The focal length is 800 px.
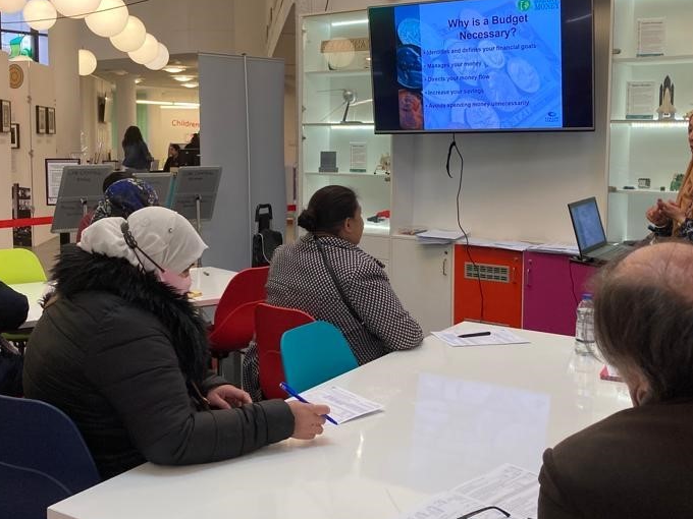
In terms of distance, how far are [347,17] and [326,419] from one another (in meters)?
4.33

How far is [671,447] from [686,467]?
29mm

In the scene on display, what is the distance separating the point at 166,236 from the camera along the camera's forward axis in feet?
6.59

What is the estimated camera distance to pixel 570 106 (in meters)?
4.98

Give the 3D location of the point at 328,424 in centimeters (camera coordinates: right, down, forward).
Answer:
(-5, 45, 219)

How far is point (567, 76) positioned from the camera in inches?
194

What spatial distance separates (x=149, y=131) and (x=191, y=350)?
21.2 metres

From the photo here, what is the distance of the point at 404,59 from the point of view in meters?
5.52

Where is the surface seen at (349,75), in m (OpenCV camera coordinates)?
(0.02, -1.41, 6.10)

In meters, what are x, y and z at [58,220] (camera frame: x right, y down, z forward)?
(-1.95, -0.27, 5.39)

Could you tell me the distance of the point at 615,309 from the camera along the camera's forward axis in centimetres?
116

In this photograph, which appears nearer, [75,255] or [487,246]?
[75,255]

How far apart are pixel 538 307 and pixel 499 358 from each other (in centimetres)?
237

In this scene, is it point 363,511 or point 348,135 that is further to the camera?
point 348,135

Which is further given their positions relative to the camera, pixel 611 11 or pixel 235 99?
pixel 235 99

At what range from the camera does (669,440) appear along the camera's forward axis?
105 centimetres

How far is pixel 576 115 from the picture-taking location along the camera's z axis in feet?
16.3

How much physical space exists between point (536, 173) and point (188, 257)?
392 cm

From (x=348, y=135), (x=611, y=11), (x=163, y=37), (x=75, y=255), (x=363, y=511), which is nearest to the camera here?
(x=363, y=511)

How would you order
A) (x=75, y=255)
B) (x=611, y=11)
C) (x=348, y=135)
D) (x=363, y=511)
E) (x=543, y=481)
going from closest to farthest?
1. (x=543, y=481)
2. (x=363, y=511)
3. (x=75, y=255)
4. (x=611, y=11)
5. (x=348, y=135)

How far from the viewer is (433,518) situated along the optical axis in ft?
5.44

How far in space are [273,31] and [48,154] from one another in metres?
3.52

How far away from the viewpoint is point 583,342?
294 cm
